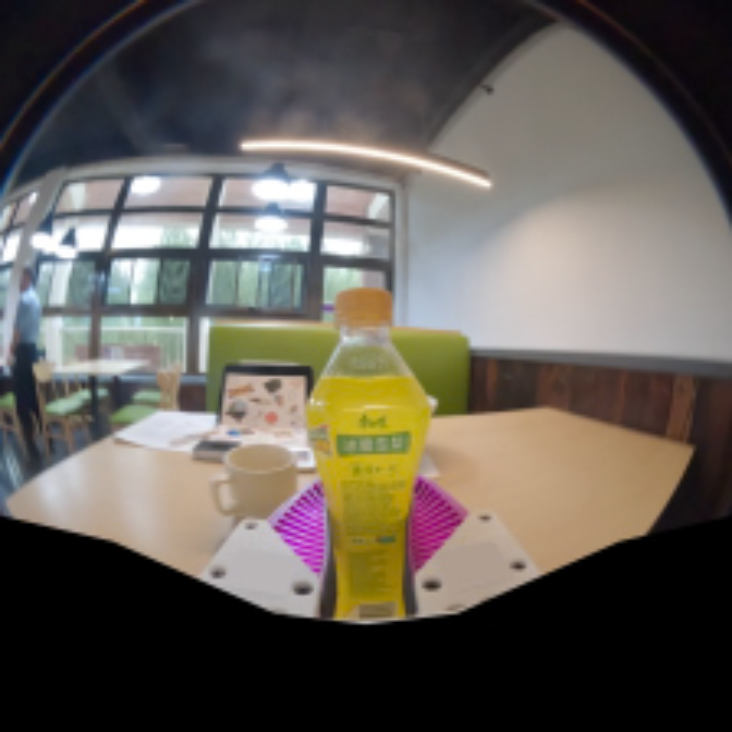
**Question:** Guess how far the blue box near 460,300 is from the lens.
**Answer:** Not in the image

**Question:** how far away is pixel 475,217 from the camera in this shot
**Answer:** 5.7 feet

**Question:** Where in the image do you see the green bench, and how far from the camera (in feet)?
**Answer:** 279,354, 3.9 feet

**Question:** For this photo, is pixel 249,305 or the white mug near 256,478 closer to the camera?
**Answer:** The white mug near 256,478

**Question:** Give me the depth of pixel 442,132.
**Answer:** 6.4 feet

